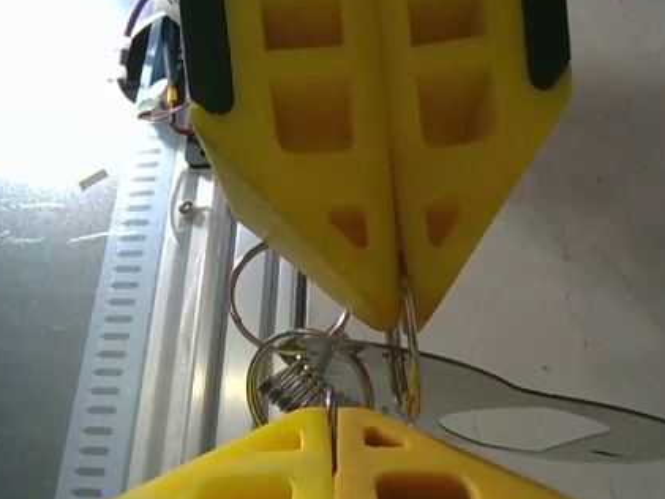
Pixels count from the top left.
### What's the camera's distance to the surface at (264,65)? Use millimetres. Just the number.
78

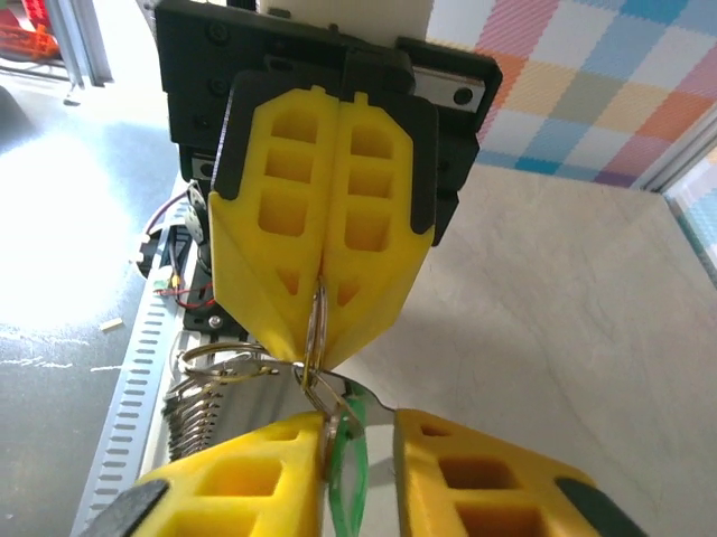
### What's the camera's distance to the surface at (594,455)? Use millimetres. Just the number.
493

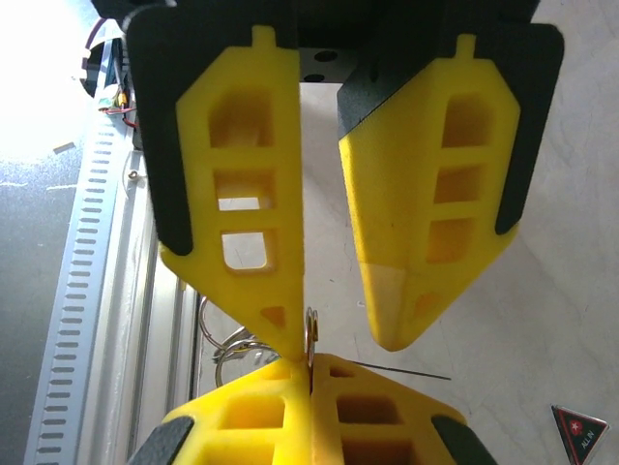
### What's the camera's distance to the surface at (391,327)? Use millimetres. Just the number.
90

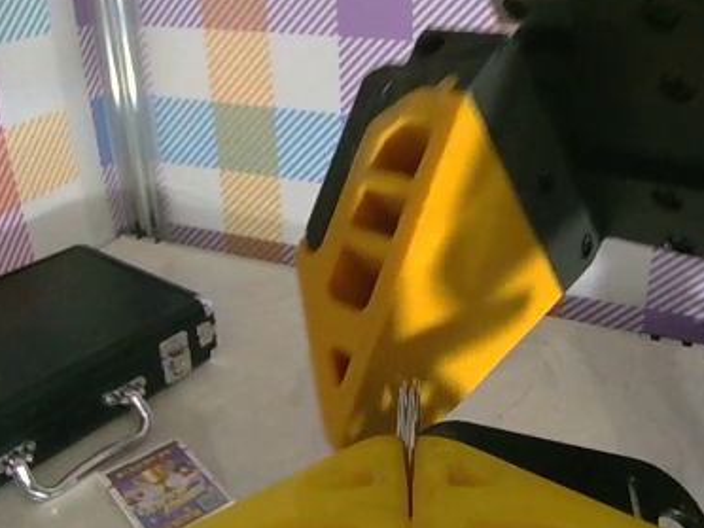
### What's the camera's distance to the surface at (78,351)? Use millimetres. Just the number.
597

